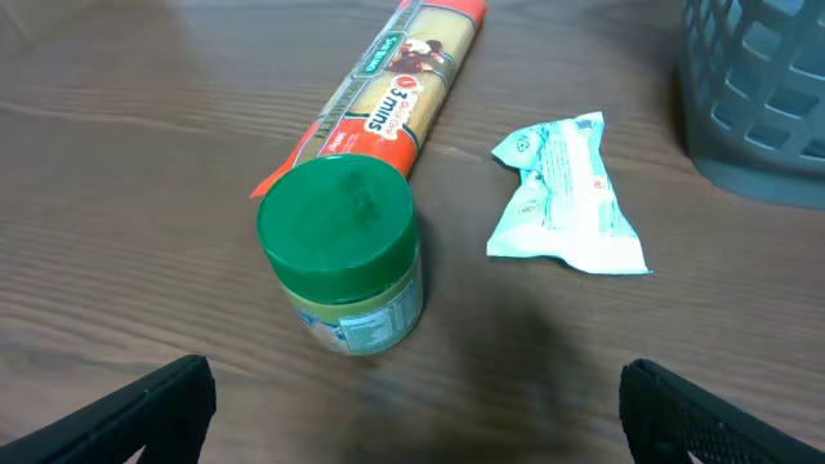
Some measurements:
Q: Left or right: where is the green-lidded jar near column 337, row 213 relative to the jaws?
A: left
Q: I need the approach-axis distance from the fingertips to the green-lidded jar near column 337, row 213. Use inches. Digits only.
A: 3.4
